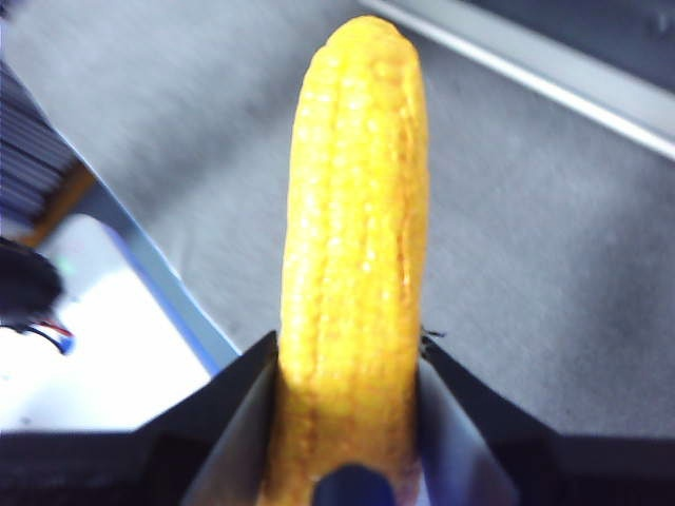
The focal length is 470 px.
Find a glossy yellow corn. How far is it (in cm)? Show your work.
Pixel: (360, 179)
Opposite edges: (341, 463), (381, 20)
Size in pixels = sqrt((381 - 341)^2 + (463 - 20)^2) = 445 px
Real size: about 10.2 cm
Depth = focal length * real size / size in pixels = 470 * 10.2 / 445 = 10.8 cm
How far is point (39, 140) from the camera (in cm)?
140.3
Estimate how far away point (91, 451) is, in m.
0.056
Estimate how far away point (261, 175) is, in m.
0.390
